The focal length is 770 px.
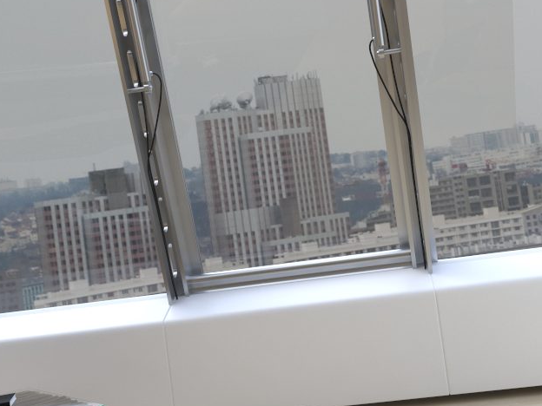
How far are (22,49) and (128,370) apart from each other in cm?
199

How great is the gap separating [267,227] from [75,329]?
1276 mm

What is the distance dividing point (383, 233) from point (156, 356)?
1.53 meters

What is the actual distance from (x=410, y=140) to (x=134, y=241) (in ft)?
6.07

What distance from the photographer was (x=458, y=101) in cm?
443

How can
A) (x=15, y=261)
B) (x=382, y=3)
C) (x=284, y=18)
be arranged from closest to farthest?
(x=382, y=3) → (x=284, y=18) → (x=15, y=261)

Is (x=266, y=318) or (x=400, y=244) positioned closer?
(x=266, y=318)

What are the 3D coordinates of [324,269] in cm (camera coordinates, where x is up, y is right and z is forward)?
(-40, 32, 464)

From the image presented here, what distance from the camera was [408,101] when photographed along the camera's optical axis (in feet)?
13.6

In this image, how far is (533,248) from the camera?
4652 mm

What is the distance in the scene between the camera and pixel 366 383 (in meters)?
4.28

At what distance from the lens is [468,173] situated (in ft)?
14.9

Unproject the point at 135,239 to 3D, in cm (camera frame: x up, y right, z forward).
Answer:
(-23, -85, 489)

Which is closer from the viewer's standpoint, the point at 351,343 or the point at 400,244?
the point at 351,343

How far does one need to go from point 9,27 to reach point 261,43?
1.50 m

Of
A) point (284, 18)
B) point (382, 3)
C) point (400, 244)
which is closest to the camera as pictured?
point (382, 3)

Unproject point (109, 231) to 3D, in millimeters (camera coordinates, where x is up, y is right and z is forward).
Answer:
(-175, -1016, 4884)

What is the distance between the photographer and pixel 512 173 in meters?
4.53

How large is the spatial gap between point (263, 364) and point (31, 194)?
71.4 inches

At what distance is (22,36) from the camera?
457cm

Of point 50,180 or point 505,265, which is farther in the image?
point 50,180

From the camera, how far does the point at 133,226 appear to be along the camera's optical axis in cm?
486

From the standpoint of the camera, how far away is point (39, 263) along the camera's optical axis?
5.00 metres
